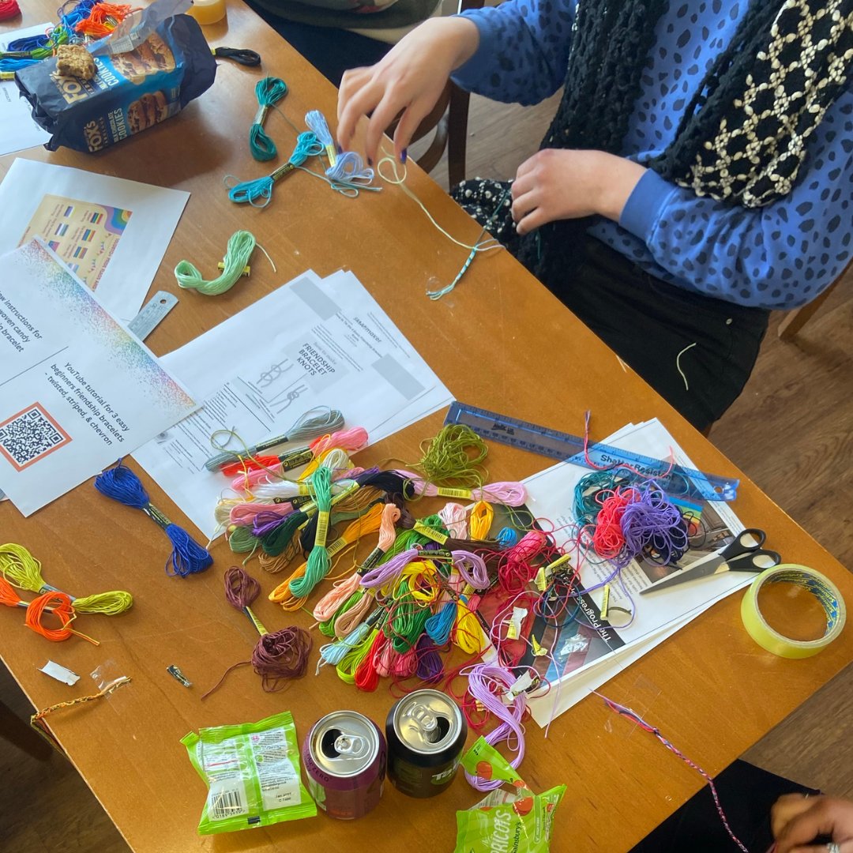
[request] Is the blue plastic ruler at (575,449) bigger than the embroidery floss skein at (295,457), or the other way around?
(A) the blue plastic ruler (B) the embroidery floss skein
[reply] A
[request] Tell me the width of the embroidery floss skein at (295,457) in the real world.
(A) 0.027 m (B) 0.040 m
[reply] A
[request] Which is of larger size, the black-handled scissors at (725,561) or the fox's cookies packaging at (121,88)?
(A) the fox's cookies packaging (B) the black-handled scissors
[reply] A
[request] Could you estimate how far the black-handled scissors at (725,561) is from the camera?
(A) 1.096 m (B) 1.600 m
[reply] A
